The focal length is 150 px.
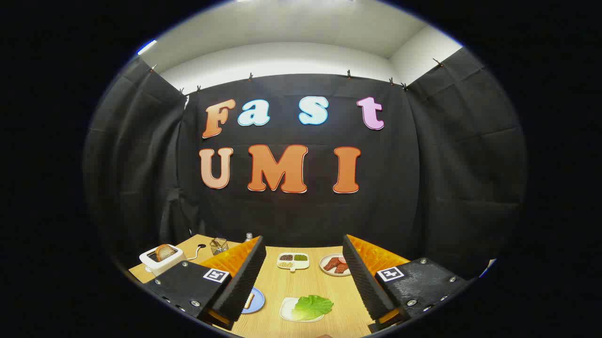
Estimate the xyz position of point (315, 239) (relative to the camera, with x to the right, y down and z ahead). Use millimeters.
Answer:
(60, 459, 889)

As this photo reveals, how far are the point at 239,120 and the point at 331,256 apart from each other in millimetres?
1136

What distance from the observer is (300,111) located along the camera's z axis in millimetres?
940

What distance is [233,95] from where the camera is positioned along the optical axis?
991mm

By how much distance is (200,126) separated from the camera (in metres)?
0.992

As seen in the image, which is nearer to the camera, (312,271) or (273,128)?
(312,271)

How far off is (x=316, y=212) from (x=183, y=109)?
1.603 meters

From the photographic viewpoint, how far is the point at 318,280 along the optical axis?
49.0cm

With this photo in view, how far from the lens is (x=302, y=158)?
0.915 m

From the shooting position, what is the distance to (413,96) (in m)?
0.832

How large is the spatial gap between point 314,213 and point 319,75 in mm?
1148

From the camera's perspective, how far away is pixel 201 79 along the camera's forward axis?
1085 millimetres

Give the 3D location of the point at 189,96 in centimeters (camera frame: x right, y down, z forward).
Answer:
(-119.0, -93.6, 103.0)

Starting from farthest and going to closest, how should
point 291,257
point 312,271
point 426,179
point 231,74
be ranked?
point 231,74
point 426,179
point 291,257
point 312,271

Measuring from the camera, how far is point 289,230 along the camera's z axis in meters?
0.903

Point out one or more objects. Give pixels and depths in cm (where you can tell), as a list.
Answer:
- wooden table (310, 281): 48.4 cm
- small white tray (288, 311)
- green lettuce leaf (312, 306)
- white toaster (162, 265)
- bottle cap (249, 236)
- small wire basket (219, 245)

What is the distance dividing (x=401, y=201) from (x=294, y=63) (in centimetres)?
153.9

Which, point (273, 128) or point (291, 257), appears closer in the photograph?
point (291, 257)
